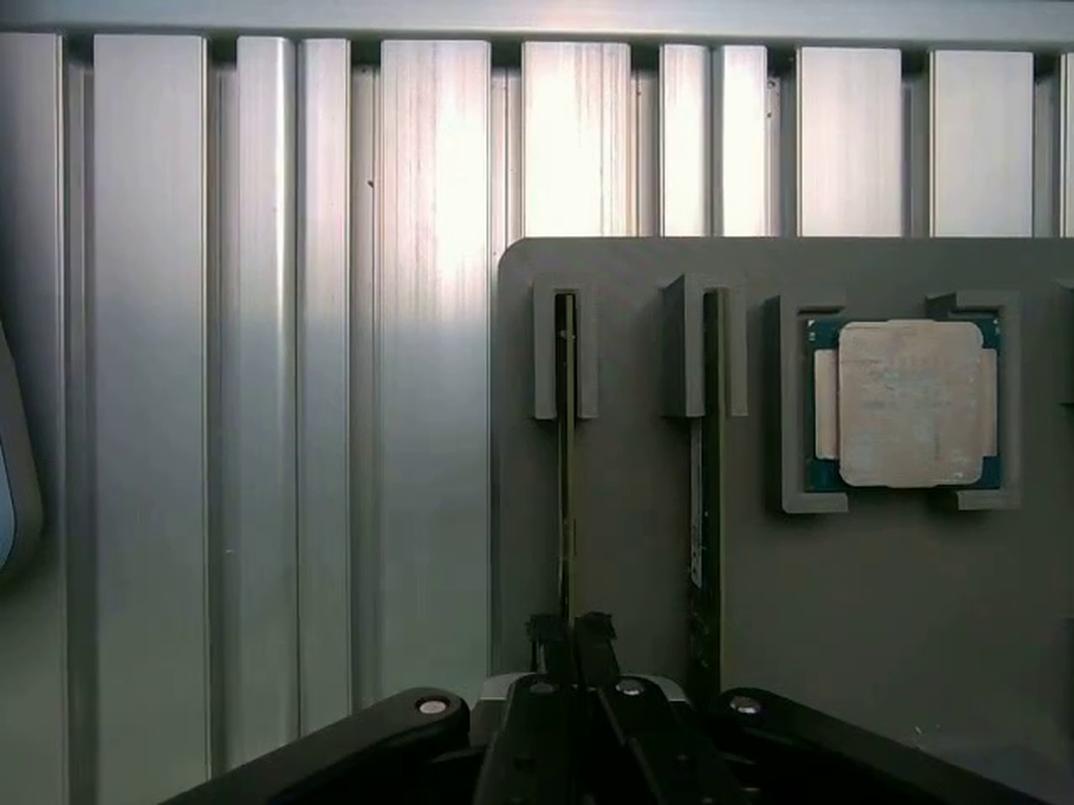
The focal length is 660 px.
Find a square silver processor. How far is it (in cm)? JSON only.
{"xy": [915, 415], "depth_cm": 17.0}
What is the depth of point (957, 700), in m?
0.18
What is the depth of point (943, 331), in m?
0.17
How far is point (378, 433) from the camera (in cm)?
18.7
